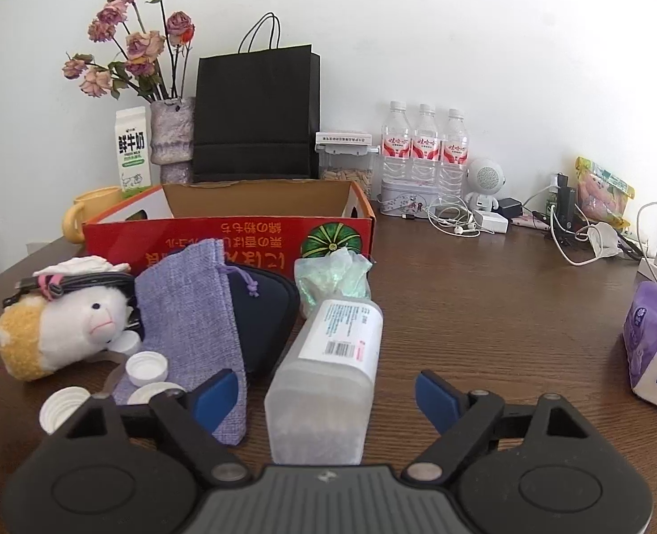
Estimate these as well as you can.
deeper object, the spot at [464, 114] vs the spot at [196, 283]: the spot at [464, 114]
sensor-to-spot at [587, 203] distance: 610 mm
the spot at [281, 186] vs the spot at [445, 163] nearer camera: the spot at [281, 186]
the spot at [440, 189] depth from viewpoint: 665 mm
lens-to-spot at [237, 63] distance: 574 mm
